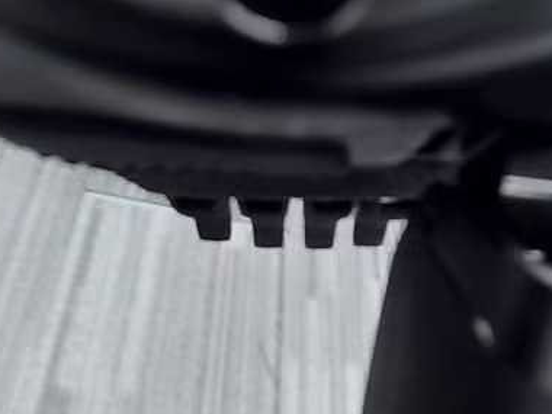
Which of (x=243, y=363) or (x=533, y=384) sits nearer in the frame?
(x=533, y=384)

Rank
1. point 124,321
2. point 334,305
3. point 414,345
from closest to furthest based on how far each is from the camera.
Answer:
1. point 414,345
2. point 124,321
3. point 334,305

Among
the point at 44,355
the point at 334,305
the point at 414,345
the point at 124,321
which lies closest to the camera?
the point at 414,345

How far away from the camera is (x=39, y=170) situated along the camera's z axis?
662 mm

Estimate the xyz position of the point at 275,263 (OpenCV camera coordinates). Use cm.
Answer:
(0.0, 9.7, 71.0)

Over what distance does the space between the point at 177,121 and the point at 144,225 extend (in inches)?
25.46

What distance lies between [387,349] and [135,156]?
0.050 metres

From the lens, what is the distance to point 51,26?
0.047 m

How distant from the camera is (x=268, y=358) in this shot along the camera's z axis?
24.82 inches

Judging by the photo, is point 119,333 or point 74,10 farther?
point 119,333

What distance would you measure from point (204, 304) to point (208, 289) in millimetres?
24

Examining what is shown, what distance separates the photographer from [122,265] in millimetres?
631

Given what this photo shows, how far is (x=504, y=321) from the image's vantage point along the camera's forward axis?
0.140 ft

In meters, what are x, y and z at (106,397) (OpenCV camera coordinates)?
(-0.216, 0.245, 0.543)

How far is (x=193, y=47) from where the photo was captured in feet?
0.153

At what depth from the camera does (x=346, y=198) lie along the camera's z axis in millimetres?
81

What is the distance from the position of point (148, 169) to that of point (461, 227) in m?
0.046

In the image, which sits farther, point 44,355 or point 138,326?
point 138,326

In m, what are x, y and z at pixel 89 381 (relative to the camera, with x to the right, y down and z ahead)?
(-0.238, 0.224, 0.546)

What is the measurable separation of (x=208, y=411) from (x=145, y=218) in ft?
0.988

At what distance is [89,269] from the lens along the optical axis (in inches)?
24.18

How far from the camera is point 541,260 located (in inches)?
1.70

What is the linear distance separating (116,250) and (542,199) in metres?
0.649
